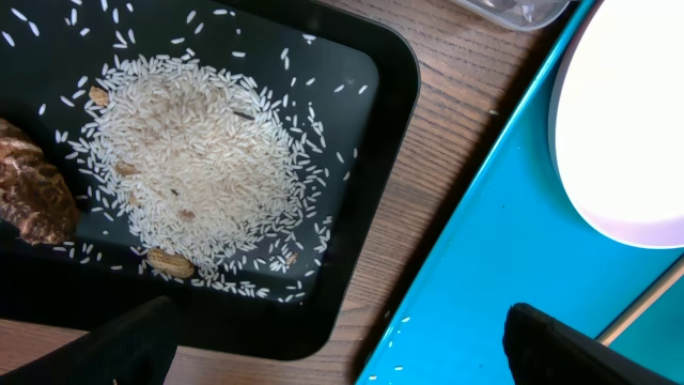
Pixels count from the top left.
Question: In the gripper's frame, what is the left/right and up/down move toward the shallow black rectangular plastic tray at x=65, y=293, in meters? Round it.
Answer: You'd move 0.16 m to the left and 0.07 m down.

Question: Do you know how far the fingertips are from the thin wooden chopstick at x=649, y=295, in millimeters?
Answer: Roughly 292 mm.

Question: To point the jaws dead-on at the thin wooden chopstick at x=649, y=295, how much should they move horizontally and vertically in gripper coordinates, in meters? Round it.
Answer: Aligning the claw with the thin wooden chopstick at x=649, y=295 in the end effector's frame takes 0.23 m to the right and 0.11 m down.

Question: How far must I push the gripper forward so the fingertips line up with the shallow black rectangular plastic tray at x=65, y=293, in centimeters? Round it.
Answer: 8 cm along the approach axis.

